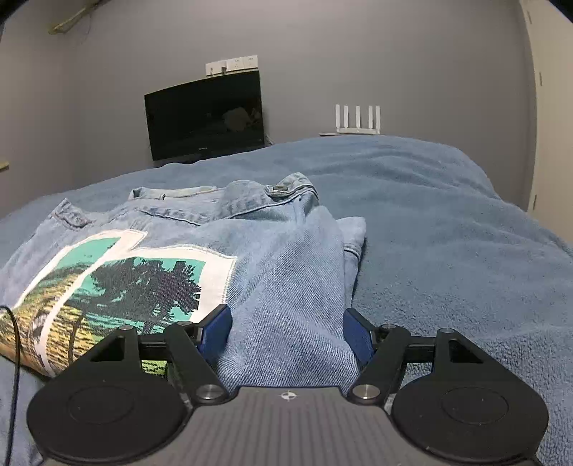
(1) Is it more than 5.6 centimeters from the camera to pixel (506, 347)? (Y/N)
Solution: Y.
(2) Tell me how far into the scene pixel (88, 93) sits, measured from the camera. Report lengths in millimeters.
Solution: 1438
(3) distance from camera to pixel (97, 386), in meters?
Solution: 0.048
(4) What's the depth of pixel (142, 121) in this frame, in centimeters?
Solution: 154.7
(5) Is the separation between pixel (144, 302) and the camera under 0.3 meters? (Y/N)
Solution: Y.
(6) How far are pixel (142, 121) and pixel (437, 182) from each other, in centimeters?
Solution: 191.4
